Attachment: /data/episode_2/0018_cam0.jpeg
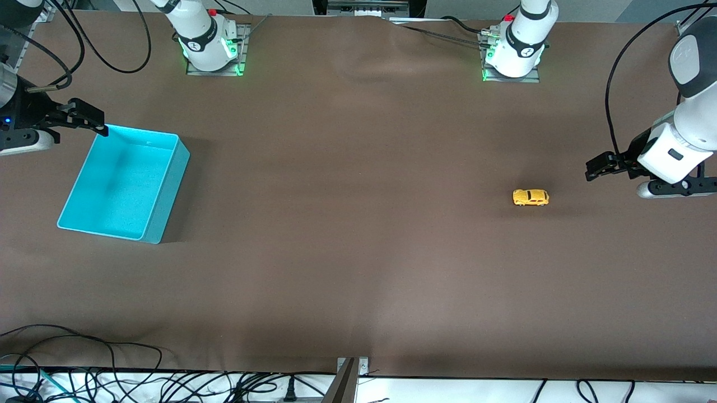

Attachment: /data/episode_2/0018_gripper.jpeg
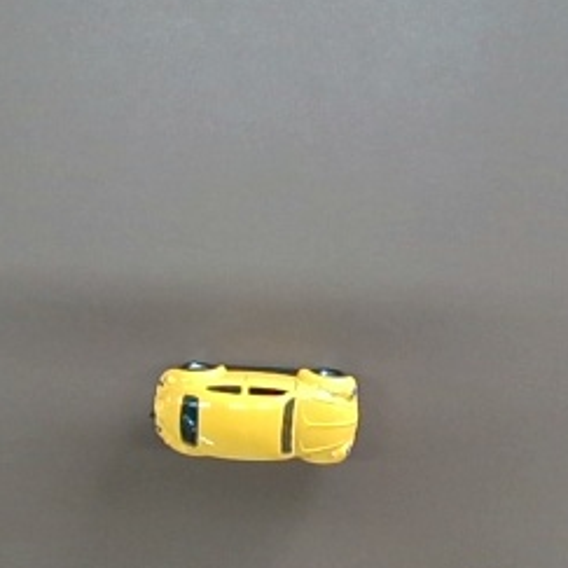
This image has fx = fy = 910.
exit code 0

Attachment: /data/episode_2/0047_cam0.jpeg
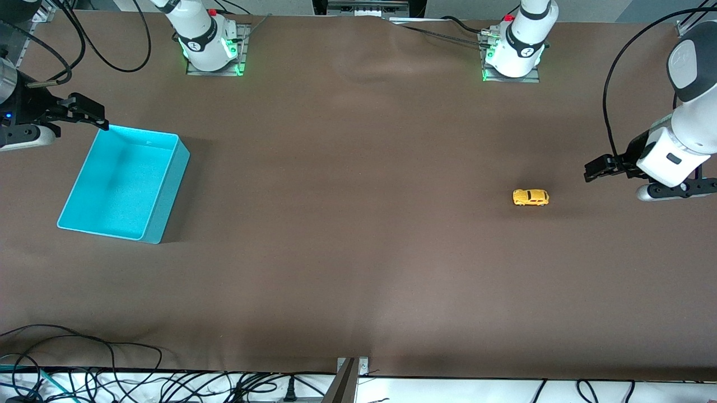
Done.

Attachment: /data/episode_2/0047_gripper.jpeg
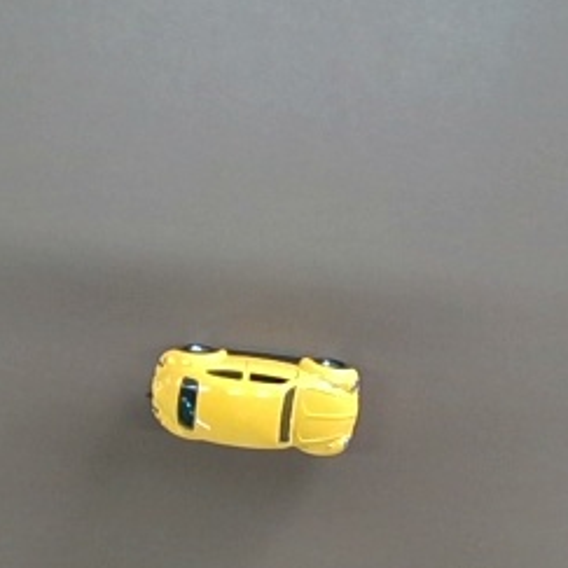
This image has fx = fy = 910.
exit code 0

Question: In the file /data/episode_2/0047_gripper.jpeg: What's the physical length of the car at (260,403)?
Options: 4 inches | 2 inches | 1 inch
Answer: 4 inches

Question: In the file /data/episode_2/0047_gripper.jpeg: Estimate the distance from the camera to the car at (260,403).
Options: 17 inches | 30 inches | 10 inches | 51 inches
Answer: 17 inches

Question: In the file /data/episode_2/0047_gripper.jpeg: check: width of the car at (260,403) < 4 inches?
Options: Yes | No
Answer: Yes

